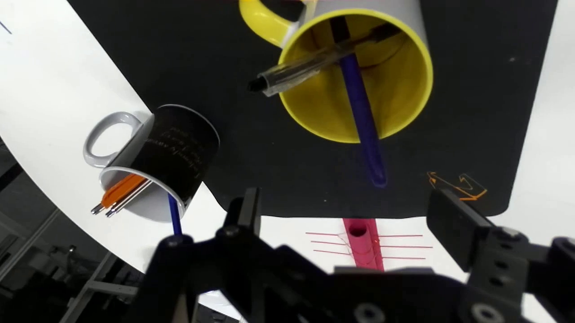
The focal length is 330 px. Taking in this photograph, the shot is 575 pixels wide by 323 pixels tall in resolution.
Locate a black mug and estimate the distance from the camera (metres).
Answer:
[175, 143], 0.320 metres

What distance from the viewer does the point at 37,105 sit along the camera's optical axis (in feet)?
1.402

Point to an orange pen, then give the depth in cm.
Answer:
[124,188], 32.2 cm

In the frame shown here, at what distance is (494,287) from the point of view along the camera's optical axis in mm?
83

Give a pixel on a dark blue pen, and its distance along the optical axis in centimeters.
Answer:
[361, 107], 18.3 centimeters

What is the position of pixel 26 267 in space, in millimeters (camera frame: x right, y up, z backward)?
(-2201, -887, -2741)

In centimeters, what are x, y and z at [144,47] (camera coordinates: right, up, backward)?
(-13.8, 11.2, -31.4)

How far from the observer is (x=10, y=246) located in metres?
2.673

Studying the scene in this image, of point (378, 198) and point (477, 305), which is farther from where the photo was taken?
point (378, 198)

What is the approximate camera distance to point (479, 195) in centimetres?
35.3

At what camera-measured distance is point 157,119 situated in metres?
0.342

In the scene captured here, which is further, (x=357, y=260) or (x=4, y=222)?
(x=4, y=222)

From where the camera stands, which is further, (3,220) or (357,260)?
(3,220)

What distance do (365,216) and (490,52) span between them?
24.1cm

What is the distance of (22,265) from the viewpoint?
273.2cm

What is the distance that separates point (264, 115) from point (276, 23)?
0.549 ft

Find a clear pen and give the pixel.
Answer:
(299, 74)

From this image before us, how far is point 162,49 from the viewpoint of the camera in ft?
1.019

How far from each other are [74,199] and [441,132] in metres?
0.617

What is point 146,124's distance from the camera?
34.0 cm

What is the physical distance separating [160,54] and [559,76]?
33.9cm
